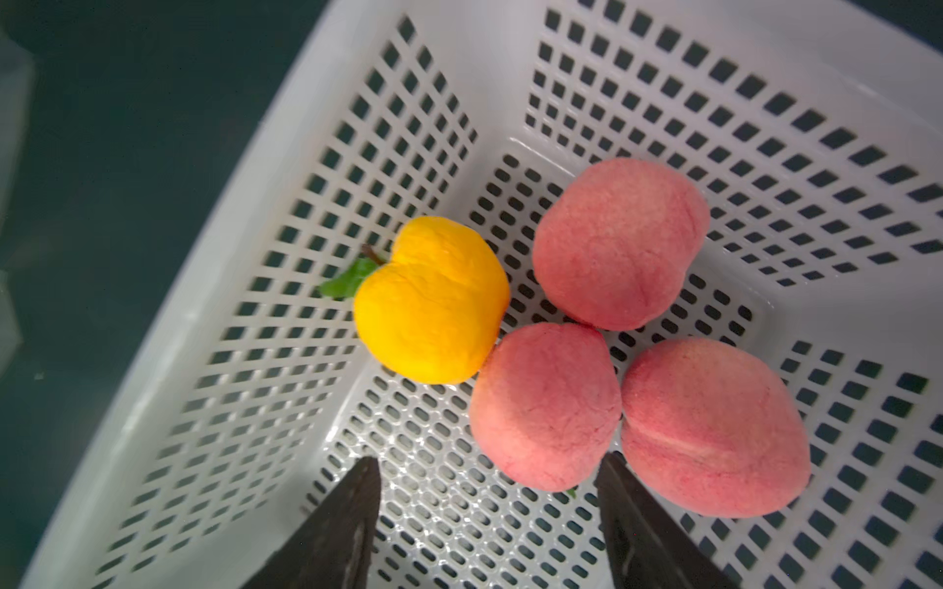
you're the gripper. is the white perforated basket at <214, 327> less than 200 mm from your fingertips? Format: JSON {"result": true}
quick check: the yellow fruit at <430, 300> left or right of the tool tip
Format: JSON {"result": "left"}
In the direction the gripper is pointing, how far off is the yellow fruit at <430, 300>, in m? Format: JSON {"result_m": 0.056}
